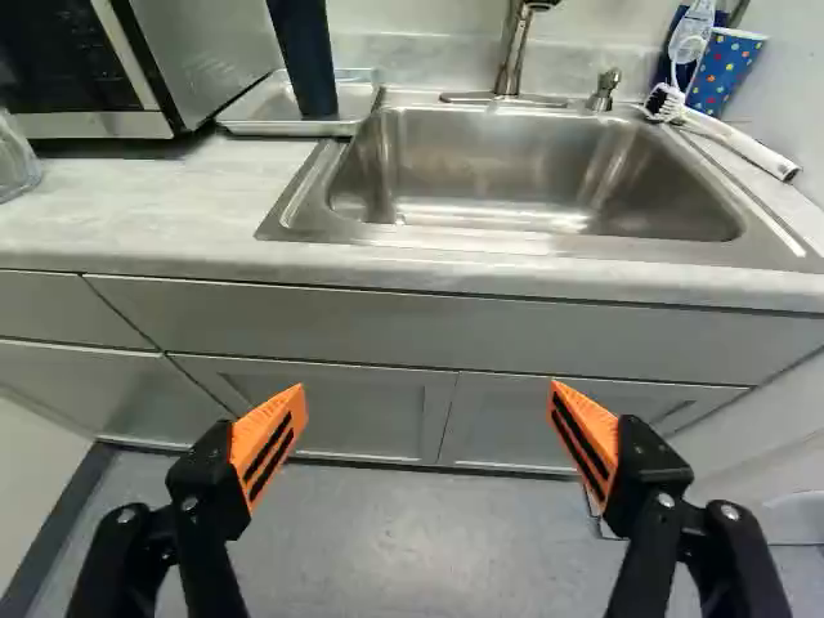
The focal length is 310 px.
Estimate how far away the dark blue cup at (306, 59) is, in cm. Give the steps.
Physical size ≈ 7.5 cm
Edges: (284, 62), (331, 56)
Apparent size = √((331 − 284)² + (62 − 56)²) = 47 px
Distance from the camera = focal length × physical size ÷ apparent size = 310 × 7.5 ÷ 47 = 49.5 cm
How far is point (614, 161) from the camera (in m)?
0.619
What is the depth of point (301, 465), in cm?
94.2
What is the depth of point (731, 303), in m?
0.321
